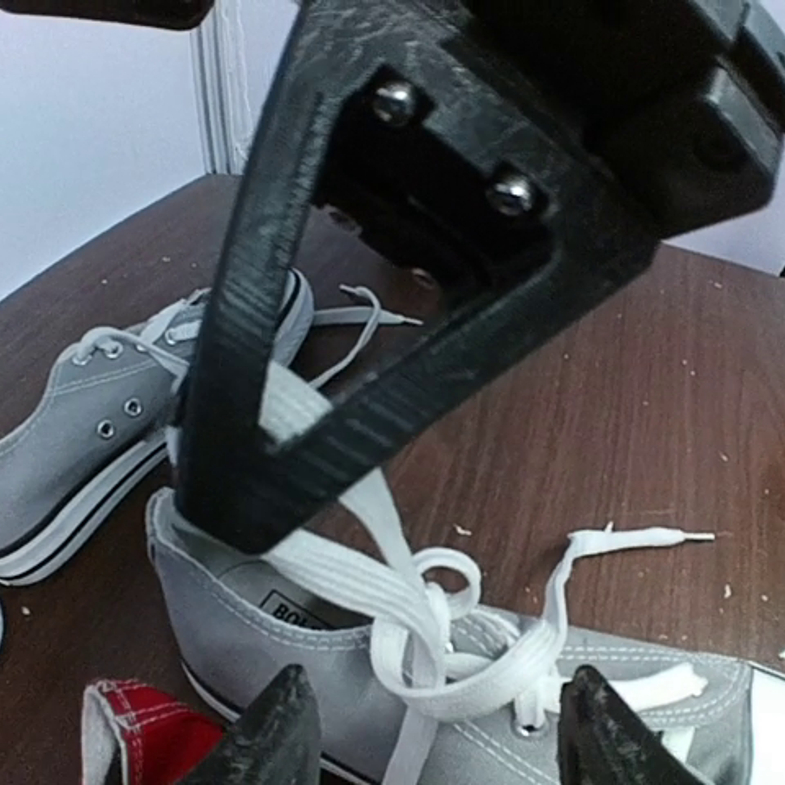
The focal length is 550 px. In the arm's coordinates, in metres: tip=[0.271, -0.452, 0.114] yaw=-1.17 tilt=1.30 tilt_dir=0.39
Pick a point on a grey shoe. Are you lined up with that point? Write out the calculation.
Grey shoe: at (23, 499)
Spot straight below the gripper: (433, 759)
Offset right in the image ≈ -0.173 m
Offset up in the image ≈ 0.080 m
Image right, in the arm's axes = (cos(yaw), sin(yaw)) = (cos(-1.17), sin(-1.17)) = (0.390, -0.921)
Image up, in the arm's axes = (-sin(yaw), cos(yaw)) = (0.921, 0.390)
Move = offset right · image right + offset up · image up = -0.173 · (0.390, -0.921) + 0.080 · (0.921, 0.390) = (0.006, 0.191) m
New position = tip + move = (0.271, -0.452) + (0.006, 0.191) = (0.277, -0.261) m
Distance to move = √(0.006² + 0.191²) = 0.191 m
Lined up (within 0.02 m)? 0.191 ≥ 0.02, so no
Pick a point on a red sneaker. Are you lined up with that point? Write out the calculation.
Red sneaker: at (133, 723)
Spot straight below the gripper: (433, 759)
Offset right in the image ≈ -0.073 m
Offset up in the image ≈ -0.006 m (as if seen from straight overhead; perspective puts the point's pixel above the landing spot)
Image right, in the arm's axes = (cos(yaw), sin(yaw)) = (cos(-1.17), sin(-1.17)) = (0.390, -0.921)
Image up, in the arm's axes = (-sin(yaw), cos(yaw)) = (0.921, 0.390)
Move = offset right · image right + offset up · image up = -0.073 · (0.390, -0.921) + (-0.006) · (0.921, 0.390) = (-0.034, 0.065) m
New position = tip + move = (0.271, -0.452) + (-0.034, 0.065) = (0.237, -0.387) m
Distance to move = √((-0.034)² + 0.065²) = 0.073 m
Lined up (within 0.02 m)? 0.073 ≥ 0.02, so no
